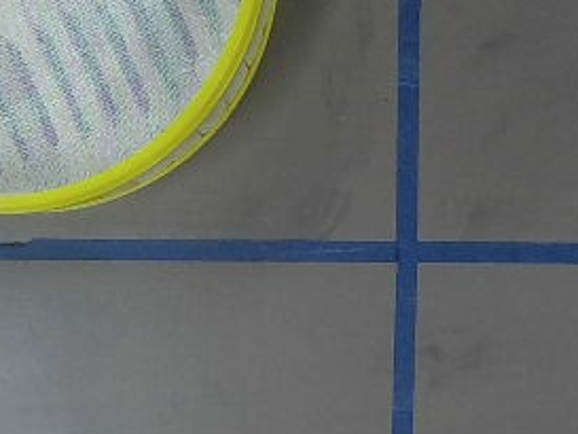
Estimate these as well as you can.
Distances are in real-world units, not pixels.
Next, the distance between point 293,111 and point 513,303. 137 millimetres
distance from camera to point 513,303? 455 millimetres
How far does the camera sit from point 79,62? 421 millimetres
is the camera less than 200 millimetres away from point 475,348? no
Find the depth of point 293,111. 454 millimetres
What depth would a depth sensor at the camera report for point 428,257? 455 millimetres
